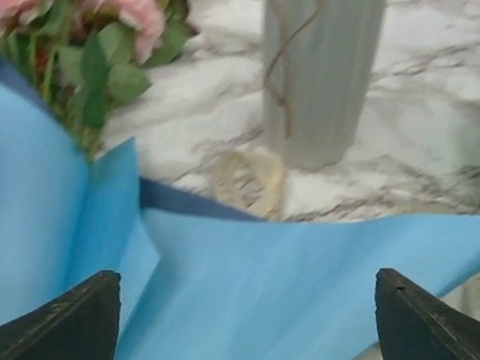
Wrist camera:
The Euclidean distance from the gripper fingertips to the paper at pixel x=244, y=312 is 22 cm.
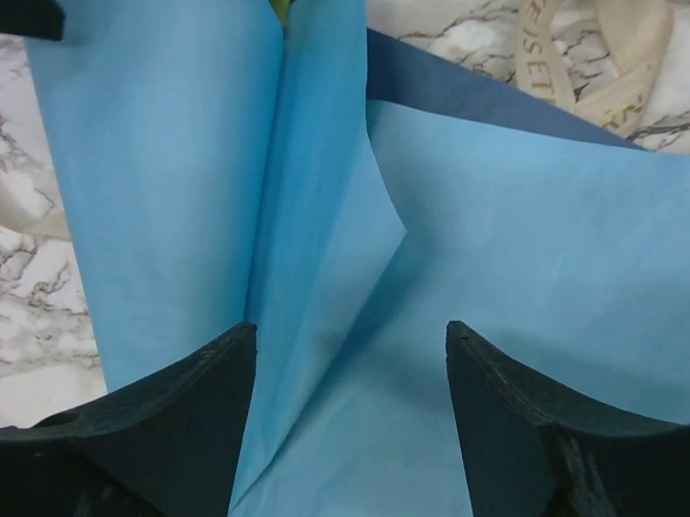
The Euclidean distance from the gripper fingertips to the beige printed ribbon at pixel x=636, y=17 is 18 cm.
